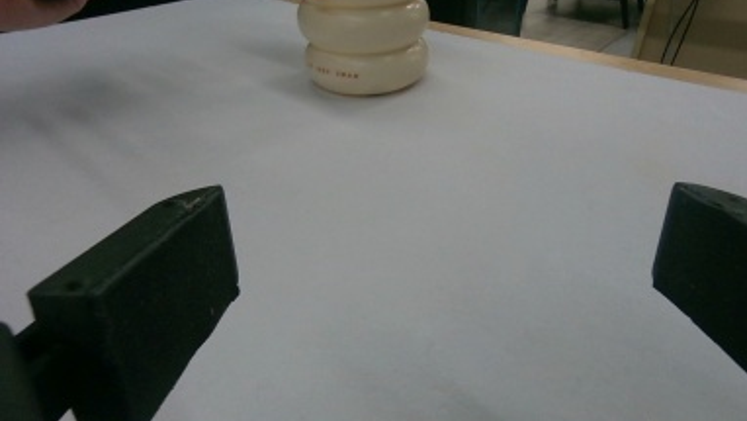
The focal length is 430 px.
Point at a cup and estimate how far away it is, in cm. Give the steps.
Pixel: (366, 32)
Edges: (302, 34), (423, 34)
Span in the image = 423 − 302 = 121 px
True span ≈ 9.1 cm
Depth = focal length × true span / span in the image = 430 × 9.1 / 121 = 32.3 cm
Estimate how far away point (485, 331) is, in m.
0.162
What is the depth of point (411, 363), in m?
0.152
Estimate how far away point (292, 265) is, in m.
0.191
